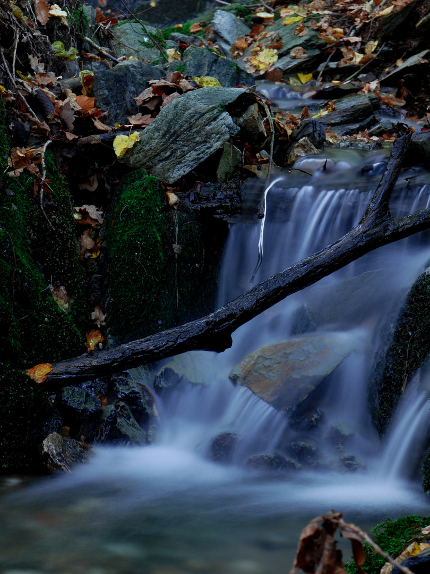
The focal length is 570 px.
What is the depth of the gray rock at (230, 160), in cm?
522.3
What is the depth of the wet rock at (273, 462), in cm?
380.5
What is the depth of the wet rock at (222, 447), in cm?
403.5
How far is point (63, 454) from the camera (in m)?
3.650
